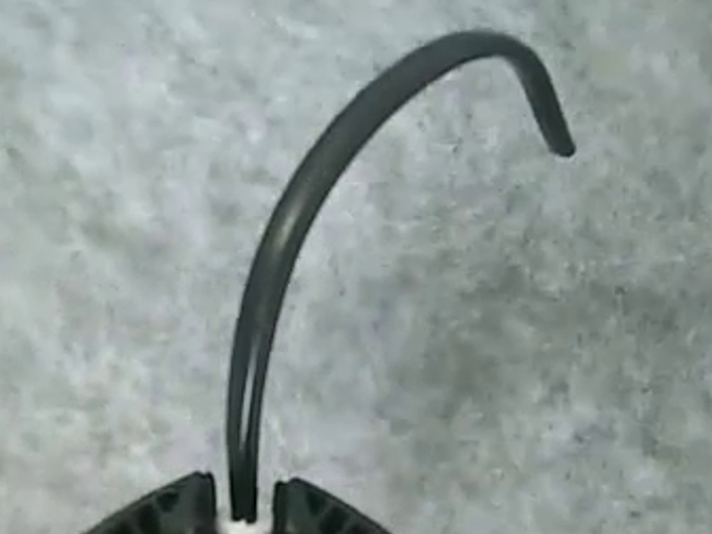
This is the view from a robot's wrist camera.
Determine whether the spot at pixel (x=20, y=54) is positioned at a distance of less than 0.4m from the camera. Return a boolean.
true
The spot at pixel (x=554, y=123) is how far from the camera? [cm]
19.7cm
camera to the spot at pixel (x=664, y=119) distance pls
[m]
0.202m
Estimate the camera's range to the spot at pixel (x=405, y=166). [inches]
7.8in
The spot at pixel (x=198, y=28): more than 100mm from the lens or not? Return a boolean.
true
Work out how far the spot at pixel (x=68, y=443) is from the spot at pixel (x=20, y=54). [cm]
7.8cm
